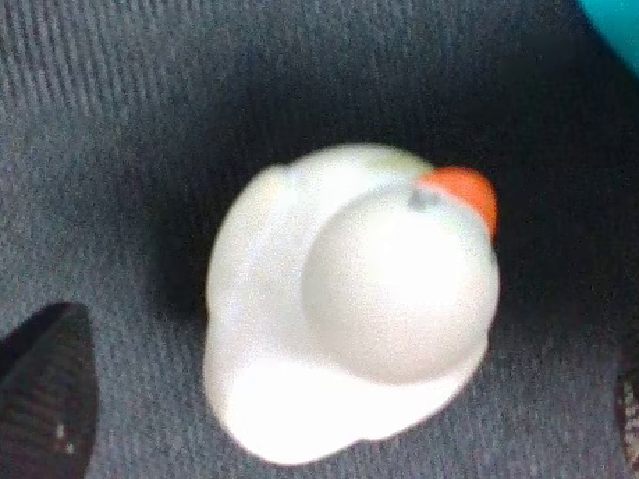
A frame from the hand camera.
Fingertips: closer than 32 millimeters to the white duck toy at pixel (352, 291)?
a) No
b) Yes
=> b
